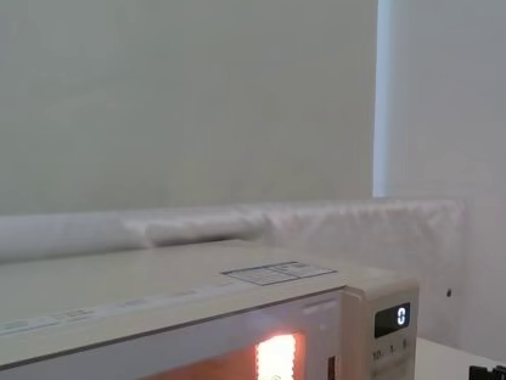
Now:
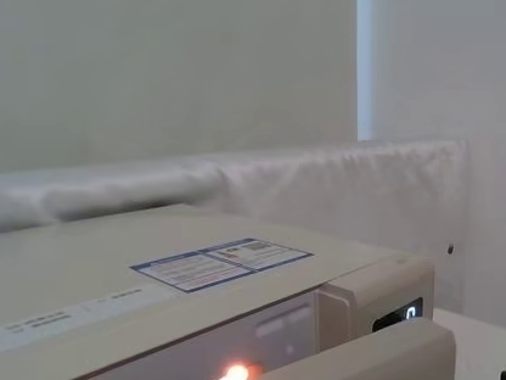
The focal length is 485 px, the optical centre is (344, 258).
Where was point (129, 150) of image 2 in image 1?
[194, 198]
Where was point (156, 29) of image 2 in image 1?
[221, 109]
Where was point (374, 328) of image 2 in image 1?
[375, 317]
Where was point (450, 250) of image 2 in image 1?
[449, 293]
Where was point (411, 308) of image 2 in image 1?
[402, 309]
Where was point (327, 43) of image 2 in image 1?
[350, 118]
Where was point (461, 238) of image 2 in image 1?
[460, 283]
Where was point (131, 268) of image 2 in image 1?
[222, 273]
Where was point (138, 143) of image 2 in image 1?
[201, 192]
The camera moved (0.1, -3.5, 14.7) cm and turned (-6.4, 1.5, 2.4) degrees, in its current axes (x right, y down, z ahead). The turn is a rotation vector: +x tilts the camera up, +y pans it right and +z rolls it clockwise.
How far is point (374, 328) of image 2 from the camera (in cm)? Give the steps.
Match in image 1: (375, 317)
Lens distortion: small
Corrected for the turn = (375, 317) rotated by (6.4, -1.5, -2.4) degrees = (363, 261)
Disparity in y = 261 − 328 = -67 px
Pixels from centre = 261 − 258 = 3 px
Depth = (focal length × move down − pixels from centre × move ahead) / disparity = (485 × (-3.5) − 3 × 14.7) / (-67) = (-1697.5 − 44.1) / (-67) = -1741.6 / (-67) = 26.0 cm
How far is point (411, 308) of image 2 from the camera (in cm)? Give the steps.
Match in image 1: (402, 309)
Lens distortion: small
Corrected for the turn = (402, 309) rotated by (6.4, -1.5, -2.4) degrees = (390, 252)
Disparity in y = 252 − 308 = -56 px
Pixels from centre = 252 − 258 = -6 px
Depth = (focal length × move down − pixels from centre × move ahead) / disparity = (485 × (-3.5) − (-6) × 14.7) / (-56) = (-1697.5 − (-88.2)) / (-56) = -1609.3 / (-56) = 28.7 cm
